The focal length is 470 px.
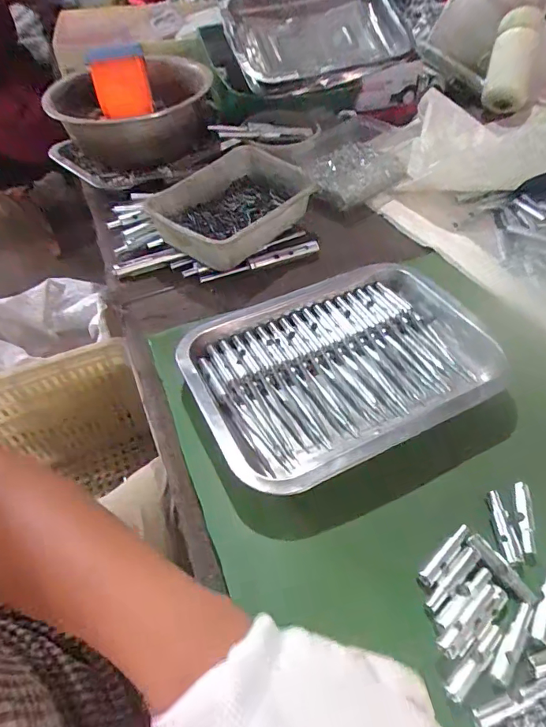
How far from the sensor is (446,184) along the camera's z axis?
60.6 cm

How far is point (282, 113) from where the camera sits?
28.27 inches

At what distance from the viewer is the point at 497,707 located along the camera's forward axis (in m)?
0.264

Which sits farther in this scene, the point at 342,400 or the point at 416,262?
the point at 416,262

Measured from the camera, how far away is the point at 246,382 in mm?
409

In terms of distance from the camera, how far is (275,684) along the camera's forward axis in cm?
20.2

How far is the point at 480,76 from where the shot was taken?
79.6 centimetres

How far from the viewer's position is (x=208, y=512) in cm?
35.7

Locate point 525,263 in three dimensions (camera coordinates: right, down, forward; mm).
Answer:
(285, -112, 527)

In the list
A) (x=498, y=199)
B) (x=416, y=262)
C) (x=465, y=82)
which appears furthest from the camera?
(x=465, y=82)

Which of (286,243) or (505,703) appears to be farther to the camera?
(286,243)

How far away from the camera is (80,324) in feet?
3.620

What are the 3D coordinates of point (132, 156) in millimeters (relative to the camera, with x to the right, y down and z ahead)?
(-197, -291, 658)

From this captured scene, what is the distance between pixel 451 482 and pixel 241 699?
23.3cm

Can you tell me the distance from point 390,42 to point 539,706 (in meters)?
0.861

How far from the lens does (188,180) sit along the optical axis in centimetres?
55.3

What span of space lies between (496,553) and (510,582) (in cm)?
1.8

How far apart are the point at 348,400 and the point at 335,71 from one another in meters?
0.543

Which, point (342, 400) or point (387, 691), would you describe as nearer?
point (387, 691)

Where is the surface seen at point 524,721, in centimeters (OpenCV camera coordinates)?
(14.0, 20.0, 26.1)

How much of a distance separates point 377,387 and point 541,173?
34.4 centimetres

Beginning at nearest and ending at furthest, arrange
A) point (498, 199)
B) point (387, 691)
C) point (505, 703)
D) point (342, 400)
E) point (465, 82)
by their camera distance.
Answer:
point (387, 691)
point (505, 703)
point (342, 400)
point (498, 199)
point (465, 82)

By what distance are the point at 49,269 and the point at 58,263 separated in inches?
1.46
